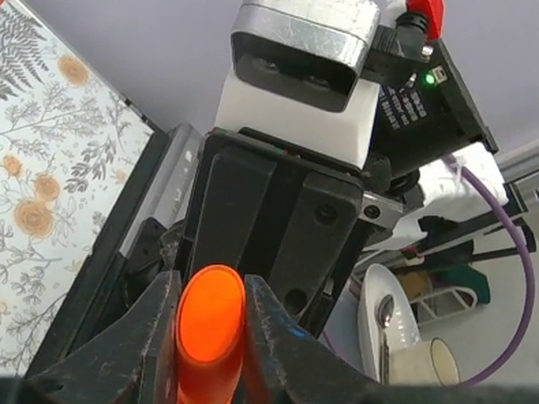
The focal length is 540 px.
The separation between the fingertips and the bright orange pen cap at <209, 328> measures thirty-one millimetres.
